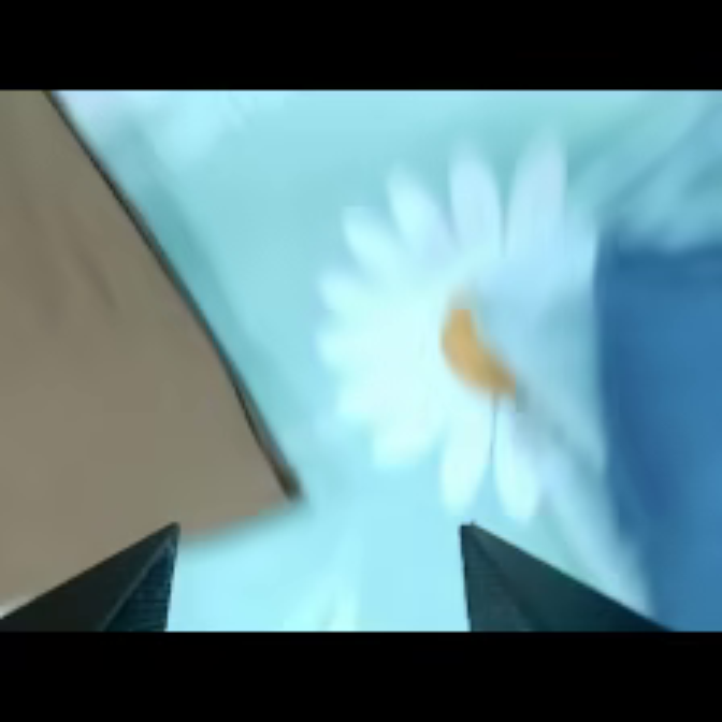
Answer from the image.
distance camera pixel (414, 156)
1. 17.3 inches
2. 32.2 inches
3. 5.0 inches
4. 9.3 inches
4
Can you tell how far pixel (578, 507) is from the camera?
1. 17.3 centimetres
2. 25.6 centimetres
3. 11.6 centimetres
2
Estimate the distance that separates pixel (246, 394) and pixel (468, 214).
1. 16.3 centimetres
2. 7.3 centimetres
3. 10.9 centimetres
3
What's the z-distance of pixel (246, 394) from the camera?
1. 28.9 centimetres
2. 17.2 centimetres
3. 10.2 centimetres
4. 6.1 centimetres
1
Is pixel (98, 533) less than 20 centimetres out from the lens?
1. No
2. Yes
1
